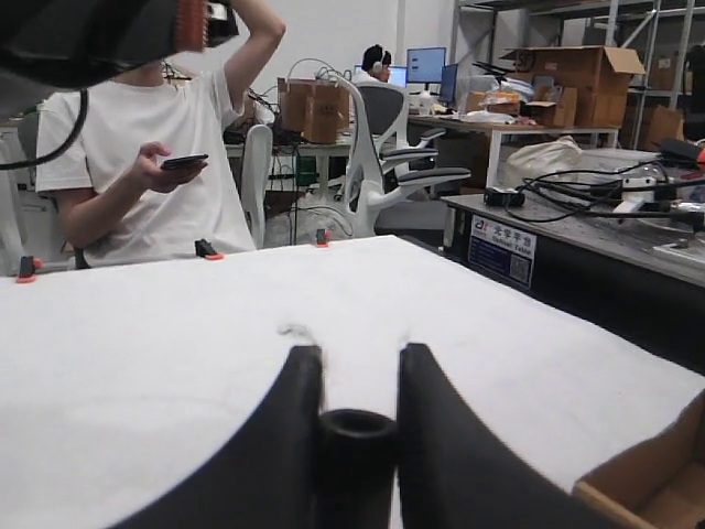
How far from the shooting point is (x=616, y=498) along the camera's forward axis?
0.26 m

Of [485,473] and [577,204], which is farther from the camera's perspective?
[577,204]

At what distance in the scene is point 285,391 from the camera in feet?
0.30

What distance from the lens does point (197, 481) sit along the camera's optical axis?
6.8cm

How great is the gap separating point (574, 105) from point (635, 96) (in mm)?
1235

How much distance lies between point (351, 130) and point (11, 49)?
79.18 inches

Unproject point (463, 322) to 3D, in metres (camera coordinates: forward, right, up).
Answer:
(0.507, 0.100, -0.079)

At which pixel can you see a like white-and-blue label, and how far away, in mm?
[501,246], 700 mm

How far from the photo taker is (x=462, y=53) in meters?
5.06

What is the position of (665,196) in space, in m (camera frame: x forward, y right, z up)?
(0.619, 0.355, 0.049)

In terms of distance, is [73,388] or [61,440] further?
[73,388]

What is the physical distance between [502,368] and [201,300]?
0.30m

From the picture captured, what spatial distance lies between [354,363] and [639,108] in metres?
4.34

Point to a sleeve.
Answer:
(357, 436)

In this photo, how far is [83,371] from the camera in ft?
1.29

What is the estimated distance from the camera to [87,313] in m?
0.49

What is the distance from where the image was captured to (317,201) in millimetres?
2634

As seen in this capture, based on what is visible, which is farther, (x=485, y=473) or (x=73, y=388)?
(x=73, y=388)

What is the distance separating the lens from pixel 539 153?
3.11 meters
